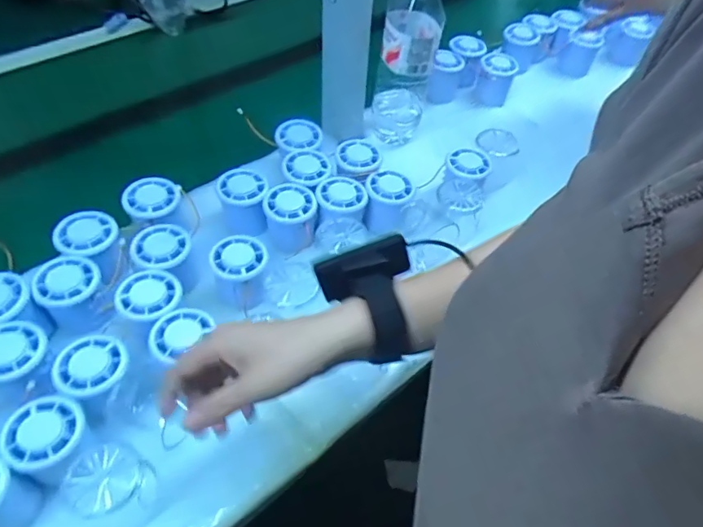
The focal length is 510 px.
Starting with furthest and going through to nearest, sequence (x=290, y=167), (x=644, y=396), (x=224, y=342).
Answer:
(x=290, y=167) > (x=224, y=342) > (x=644, y=396)

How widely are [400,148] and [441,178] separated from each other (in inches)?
4.15

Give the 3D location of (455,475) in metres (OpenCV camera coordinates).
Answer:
(0.037, 0.074, 0.174)

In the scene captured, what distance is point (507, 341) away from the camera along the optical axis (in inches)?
7.14

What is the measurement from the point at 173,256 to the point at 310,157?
0.201m

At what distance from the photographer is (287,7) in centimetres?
106.3

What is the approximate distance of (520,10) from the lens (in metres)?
1.980

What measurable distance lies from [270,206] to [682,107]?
0.428m

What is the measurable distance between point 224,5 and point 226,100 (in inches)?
10.85

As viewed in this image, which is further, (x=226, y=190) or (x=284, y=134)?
(x=284, y=134)

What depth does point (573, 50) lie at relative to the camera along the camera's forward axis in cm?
86.5

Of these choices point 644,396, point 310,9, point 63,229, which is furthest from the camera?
point 310,9

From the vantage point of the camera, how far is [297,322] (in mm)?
333

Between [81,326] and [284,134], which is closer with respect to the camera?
[81,326]

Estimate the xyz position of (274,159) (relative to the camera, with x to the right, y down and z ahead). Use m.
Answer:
(-0.098, -0.134, 0.681)

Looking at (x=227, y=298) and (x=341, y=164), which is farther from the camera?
(x=341, y=164)

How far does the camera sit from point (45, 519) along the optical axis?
396mm

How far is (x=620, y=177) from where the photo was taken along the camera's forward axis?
184mm

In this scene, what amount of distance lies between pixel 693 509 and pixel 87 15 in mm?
1097

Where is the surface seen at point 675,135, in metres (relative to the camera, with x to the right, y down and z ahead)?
(0.110, -0.043, 0.172)

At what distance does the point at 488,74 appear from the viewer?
2.533ft

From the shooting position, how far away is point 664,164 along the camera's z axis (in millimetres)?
170

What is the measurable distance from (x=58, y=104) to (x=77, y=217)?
1.579 feet
